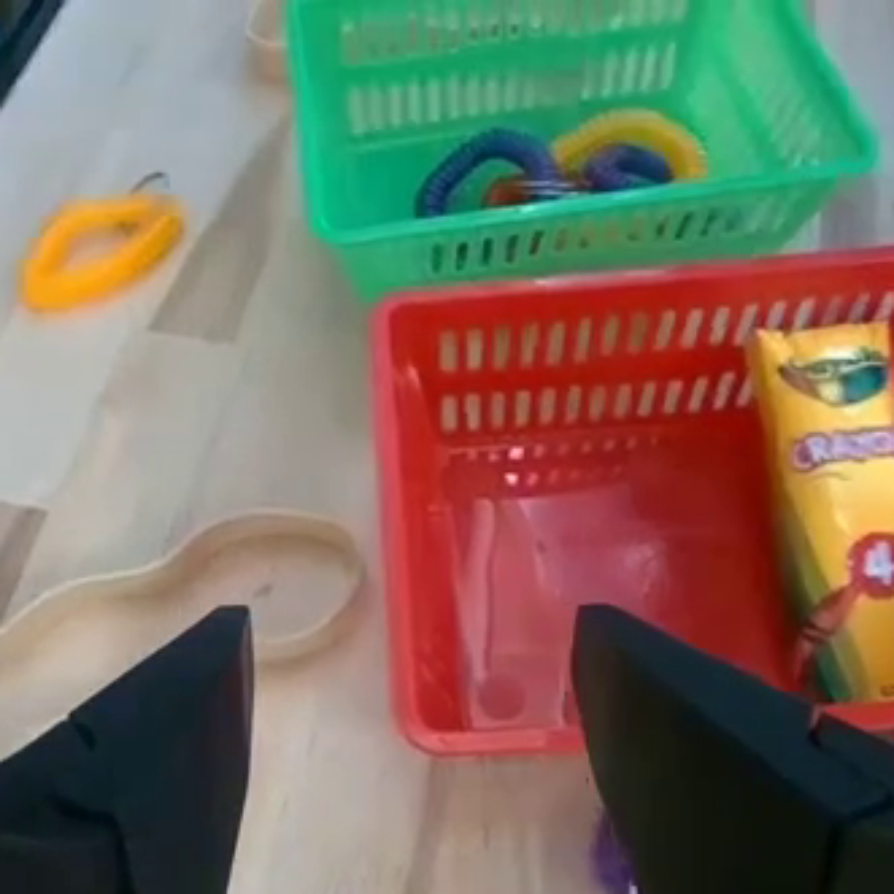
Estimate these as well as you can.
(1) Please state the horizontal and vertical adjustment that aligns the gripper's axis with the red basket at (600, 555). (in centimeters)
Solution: Right: 5.8 cm and down: 4.7 cm.
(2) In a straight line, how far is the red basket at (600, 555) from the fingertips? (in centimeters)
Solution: 14.3 cm.
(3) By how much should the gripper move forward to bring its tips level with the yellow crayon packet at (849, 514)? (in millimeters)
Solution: 92 mm.
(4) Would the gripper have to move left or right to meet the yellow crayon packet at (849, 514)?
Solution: Right.
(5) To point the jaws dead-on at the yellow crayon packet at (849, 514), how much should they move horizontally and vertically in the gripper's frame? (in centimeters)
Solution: Right: 10.6 cm and down: 2.3 cm.
